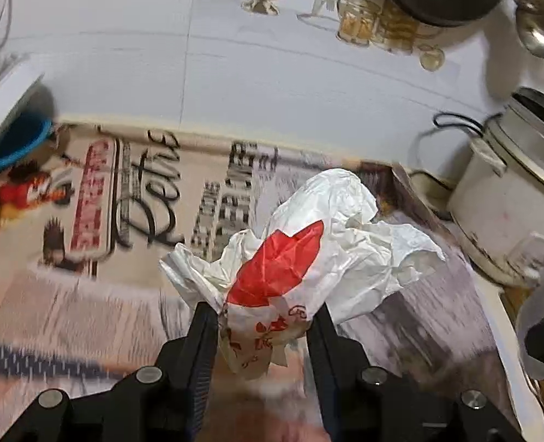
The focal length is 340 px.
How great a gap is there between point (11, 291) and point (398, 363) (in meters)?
0.44

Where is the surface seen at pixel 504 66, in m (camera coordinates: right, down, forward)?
(0.410, -0.274, 0.441)

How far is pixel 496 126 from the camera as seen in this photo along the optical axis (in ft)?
1.39

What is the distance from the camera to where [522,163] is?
360 millimetres

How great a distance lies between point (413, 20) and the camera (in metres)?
0.41

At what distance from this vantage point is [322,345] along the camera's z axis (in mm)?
90

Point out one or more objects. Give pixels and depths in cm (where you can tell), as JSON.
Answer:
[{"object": "crumpled white plastic bag", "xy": [306, 248]}, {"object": "newspaper", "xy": [132, 226], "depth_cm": 39.5}]

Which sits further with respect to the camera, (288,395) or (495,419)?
(288,395)

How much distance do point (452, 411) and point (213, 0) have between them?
492 millimetres

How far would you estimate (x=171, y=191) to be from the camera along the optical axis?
18.10 inches

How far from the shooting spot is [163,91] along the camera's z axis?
47.6 cm

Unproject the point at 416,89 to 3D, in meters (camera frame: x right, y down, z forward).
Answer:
(0.236, -0.215, 0.486)

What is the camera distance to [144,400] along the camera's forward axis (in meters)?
0.07

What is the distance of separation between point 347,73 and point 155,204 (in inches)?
13.46

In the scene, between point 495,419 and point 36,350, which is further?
point 36,350

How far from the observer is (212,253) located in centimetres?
39.4

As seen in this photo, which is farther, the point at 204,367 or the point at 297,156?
the point at 297,156

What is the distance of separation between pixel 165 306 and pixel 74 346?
0.341 feet
